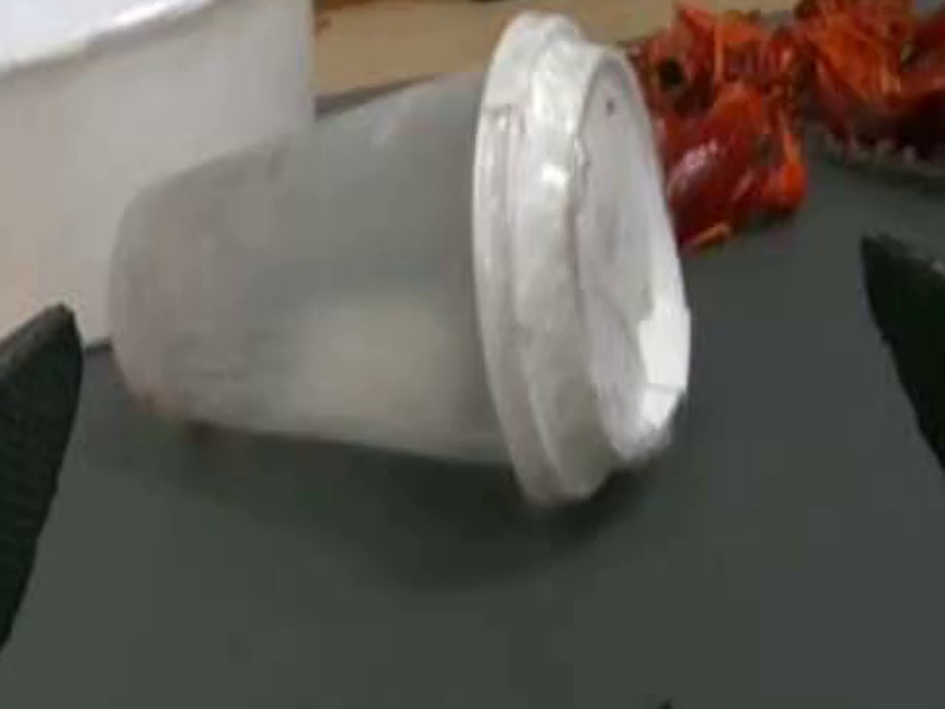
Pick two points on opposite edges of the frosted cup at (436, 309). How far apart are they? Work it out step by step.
Physical span ≈ 13.8 cm
Edge pixels: (199, 419), (663, 206)
Span in the image = sqrt((663 - 199)^2 + (419 - 206)^2) = 511 px
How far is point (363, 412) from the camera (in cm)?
23.5
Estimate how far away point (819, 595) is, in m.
0.204
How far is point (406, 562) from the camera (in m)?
0.237
